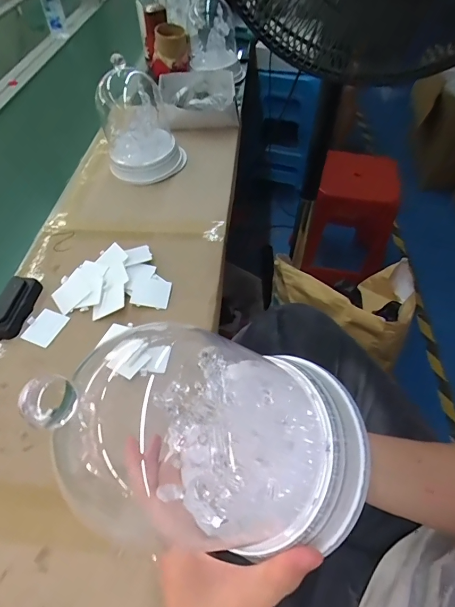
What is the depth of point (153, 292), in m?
0.569
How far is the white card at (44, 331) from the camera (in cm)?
54.6
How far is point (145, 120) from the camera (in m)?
0.669
